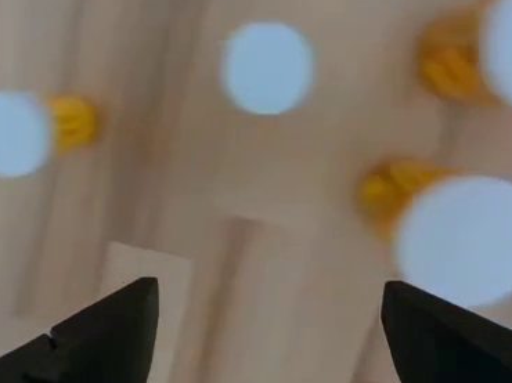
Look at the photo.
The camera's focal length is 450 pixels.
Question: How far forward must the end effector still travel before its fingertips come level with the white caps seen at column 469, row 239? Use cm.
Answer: Approx. 3.5 cm.

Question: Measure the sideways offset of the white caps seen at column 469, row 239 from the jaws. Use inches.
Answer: 2.5 in to the right to line up with the white caps seen at column 469, row 239.

